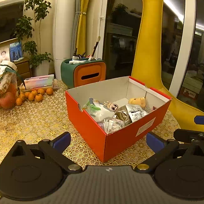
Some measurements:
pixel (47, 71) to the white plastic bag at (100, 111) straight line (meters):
1.60
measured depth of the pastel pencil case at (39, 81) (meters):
0.54
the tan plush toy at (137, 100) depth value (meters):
0.41
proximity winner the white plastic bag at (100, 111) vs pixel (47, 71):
white plastic bag at (100, 111)
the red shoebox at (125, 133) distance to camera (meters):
0.24
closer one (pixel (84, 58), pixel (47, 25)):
pixel (84, 58)
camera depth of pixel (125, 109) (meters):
0.37
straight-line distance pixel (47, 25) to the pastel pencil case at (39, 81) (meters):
1.41
